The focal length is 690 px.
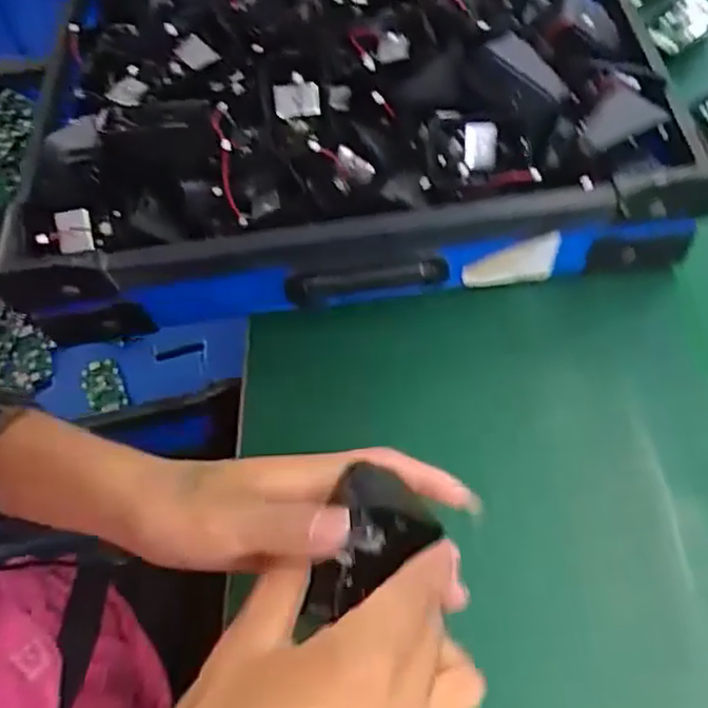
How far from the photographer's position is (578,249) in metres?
0.439

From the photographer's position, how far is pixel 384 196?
16.65 inches

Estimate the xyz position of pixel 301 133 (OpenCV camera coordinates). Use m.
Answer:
(-0.035, -0.151, 0.465)

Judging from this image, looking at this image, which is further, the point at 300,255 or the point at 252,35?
the point at 252,35

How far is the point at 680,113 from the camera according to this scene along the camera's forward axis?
0.432 m

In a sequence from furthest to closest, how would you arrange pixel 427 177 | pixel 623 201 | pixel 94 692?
1. pixel 94 692
2. pixel 427 177
3. pixel 623 201

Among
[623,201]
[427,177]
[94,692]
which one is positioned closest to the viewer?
[623,201]

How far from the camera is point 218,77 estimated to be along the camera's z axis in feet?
1.581

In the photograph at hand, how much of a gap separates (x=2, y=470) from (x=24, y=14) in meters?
1.042

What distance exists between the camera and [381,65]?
17.39 inches

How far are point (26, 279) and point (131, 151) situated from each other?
3.94 inches

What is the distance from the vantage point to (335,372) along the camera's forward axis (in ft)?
1.521

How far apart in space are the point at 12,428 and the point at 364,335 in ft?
0.673

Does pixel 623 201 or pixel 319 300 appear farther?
pixel 319 300

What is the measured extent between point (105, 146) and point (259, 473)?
0.249 m

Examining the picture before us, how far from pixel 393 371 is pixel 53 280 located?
214mm

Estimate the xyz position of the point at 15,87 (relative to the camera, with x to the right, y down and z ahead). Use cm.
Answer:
(-37.4, -29.7, 77.4)

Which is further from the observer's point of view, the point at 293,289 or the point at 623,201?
the point at 293,289

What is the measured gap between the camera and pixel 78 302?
44.5 cm

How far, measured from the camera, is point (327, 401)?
46.7cm

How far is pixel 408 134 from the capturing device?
0.450m

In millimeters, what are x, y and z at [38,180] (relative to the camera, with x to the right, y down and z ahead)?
(-200, -112, 449)

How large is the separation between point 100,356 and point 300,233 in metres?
0.329
